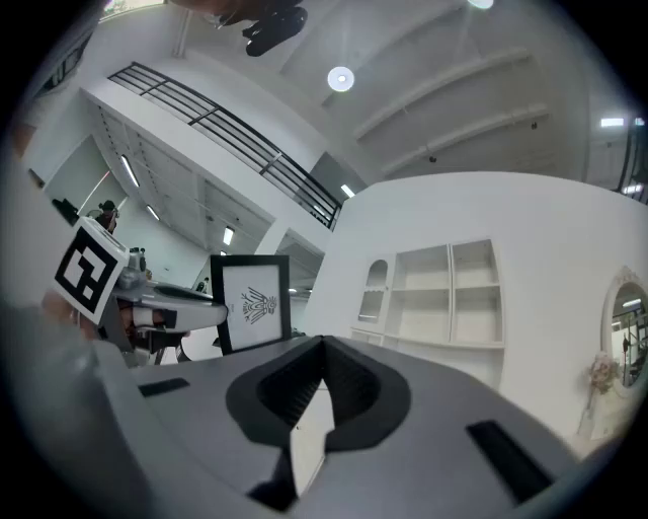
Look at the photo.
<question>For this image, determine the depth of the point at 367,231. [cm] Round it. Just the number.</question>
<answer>205</answer>
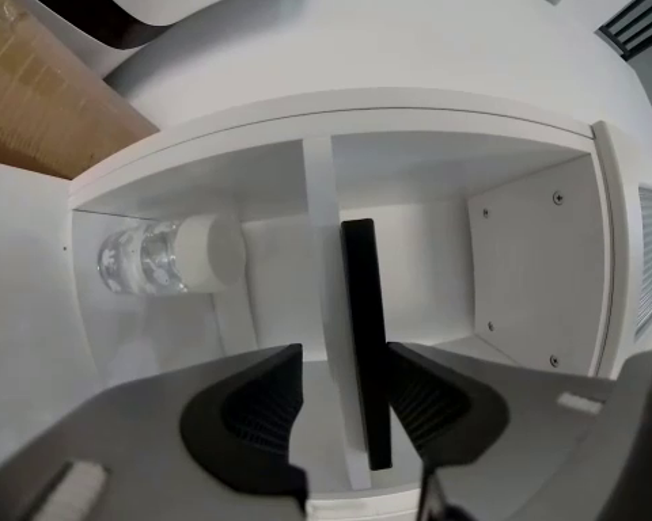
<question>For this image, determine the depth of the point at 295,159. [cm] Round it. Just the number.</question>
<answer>12</answer>
